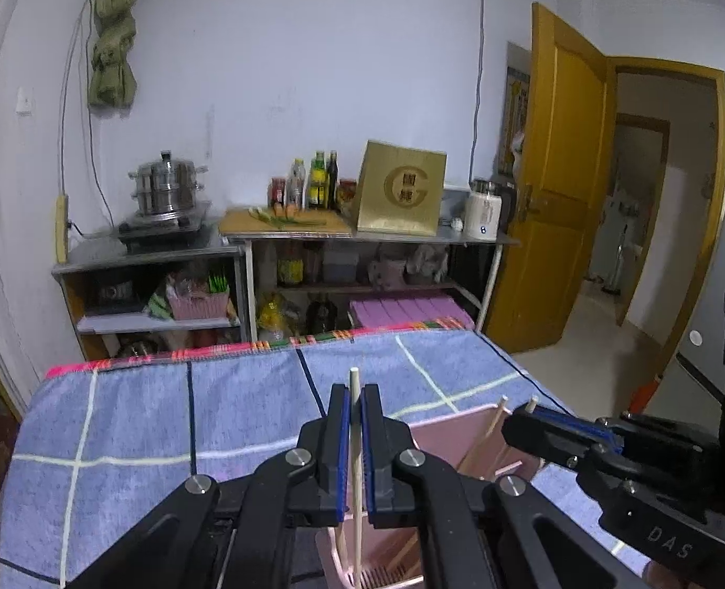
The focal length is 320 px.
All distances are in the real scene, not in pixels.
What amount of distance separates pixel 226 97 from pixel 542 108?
140.0 centimetres

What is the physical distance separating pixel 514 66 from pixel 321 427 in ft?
6.750

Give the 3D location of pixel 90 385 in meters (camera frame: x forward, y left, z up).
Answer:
(0.321, 0.385, -0.123)

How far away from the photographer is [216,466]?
0.279 meters

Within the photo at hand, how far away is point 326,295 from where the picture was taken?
1.569 metres

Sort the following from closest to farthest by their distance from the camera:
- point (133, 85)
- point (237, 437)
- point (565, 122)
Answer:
point (237, 437)
point (133, 85)
point (565, 122)

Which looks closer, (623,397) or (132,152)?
(132,152)

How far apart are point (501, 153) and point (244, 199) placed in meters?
1.390

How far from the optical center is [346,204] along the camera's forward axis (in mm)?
1354

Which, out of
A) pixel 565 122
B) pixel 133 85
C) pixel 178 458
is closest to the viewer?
pixel 178 458

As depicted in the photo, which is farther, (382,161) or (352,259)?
(352,259)

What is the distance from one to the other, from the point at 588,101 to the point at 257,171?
68.49 inches

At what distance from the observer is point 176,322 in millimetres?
1002

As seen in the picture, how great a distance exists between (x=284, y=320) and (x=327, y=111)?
980 millimetres

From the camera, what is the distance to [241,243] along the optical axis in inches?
38.37

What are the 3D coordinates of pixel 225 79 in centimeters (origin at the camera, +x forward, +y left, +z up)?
(107.9, 58.6, 94.5)

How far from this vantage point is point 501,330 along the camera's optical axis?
1.604m

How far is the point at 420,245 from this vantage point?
1.465 metres

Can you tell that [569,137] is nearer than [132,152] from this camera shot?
No

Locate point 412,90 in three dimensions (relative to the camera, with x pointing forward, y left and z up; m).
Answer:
(1.325, -0.244, 0.992)

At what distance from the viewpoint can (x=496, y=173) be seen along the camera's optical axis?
64.63 inches

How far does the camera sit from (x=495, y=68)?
1.345 m

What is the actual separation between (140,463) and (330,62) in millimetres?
1546
